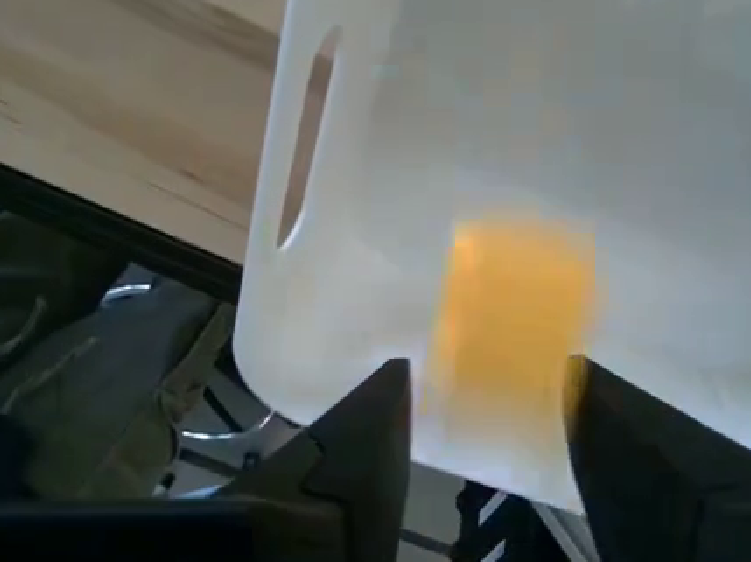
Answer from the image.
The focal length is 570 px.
- So is the white bin @ (708,212) left of the fingers, or right of them?
A) right B) left
- A) right
- Does the robot need to move its hand up or down, as its camera sees things, to point at the white bin @ (708,212)?
A) up B) down
- A) up
- What's the approach distance from the fingertips to the white bin @ (708,212)?
A) 91 mm B) 132 mm
- A) 91 mm
